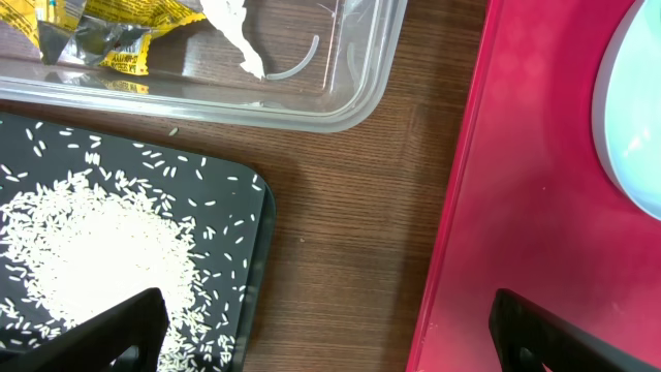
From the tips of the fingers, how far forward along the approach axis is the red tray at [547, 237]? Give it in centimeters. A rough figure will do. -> About 13 cm
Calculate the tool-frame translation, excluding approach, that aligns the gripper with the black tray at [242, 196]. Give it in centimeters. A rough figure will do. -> 6 cm to the left, then 3 cm down
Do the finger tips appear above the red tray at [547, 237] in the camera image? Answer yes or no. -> No
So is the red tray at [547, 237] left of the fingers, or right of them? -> Right
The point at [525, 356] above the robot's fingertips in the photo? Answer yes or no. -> No
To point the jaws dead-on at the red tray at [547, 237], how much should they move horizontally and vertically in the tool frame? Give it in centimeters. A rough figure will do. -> 16 cm to the right, then 7 cm down
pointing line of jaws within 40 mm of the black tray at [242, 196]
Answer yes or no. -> No
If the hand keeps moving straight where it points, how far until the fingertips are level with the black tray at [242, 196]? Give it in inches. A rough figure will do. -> About 5 in
